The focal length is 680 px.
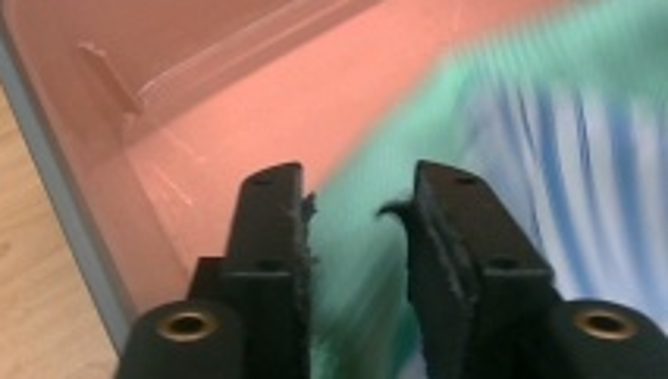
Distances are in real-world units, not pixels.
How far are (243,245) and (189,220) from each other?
0.506 feet

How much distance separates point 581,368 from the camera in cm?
6.5

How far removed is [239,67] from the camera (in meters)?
0.266

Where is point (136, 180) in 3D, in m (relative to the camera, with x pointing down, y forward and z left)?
(-0.003, 0.243, 0.071)

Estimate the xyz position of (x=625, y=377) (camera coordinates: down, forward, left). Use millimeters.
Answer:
(18, 64, -27)

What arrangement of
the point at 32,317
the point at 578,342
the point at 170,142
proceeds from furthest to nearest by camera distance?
1. the point at 170,142
2. the point at 32,317
3. the point at 578,342

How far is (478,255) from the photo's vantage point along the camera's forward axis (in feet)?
0.271

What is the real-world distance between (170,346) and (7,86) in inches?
4.75

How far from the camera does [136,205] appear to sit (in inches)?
8.42

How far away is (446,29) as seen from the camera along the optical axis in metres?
0.263

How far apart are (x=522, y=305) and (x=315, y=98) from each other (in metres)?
0.185

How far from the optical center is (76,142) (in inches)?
7.16

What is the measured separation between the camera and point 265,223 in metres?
0.094

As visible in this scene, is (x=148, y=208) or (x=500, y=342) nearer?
(x=500, y=342)

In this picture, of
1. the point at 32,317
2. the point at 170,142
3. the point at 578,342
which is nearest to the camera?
the point at 578,342

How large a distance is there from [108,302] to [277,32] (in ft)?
0.534

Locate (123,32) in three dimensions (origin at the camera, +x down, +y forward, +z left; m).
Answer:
(-0.056, 0.245, 0.075)

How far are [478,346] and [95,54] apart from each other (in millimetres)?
197

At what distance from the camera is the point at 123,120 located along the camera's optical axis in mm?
260

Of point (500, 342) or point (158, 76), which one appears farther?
point (158, 76)

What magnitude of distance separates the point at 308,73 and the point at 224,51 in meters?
0.036

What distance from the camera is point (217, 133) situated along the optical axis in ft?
0.830

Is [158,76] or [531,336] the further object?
[158,76]
